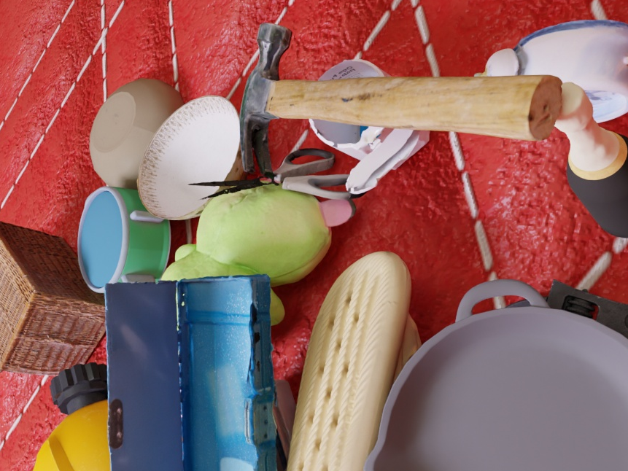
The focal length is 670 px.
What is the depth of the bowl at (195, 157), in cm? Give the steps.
Opposite edges: (188, 101), (188, 219)
True size across the line of sight ≈ 12.7 cm
Size in pixels = 219 - 101 = 118 px
Distance from the camera = focal length * true size / size in pixels = 670 * 12.7 / 118 = 72.1 cm
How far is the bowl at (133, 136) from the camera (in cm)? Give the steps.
Opposite edges: (162, 81), (105, 183)
True size across the line of sight ≈ 14.9 cm
Size in pixels = sqrt((162 - 105)^2 + (183 - 81)^2) = 117 px
Distance from the camera = focal length * true size / size in pixels = 670 * 14.9 / 117 = 85.3 cm
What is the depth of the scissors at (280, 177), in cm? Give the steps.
Opposite edges: (190, 184), (363, 193)
True size across the line of sight ≈ 16.0 cm
Size in pixels = sqrt((363 - 190)^2 + (193 - 184)^2) = 173 px
Distance from the camera = focal length * true size / size in pixels = 670 * 16.0 / 173 = 62.0 cm
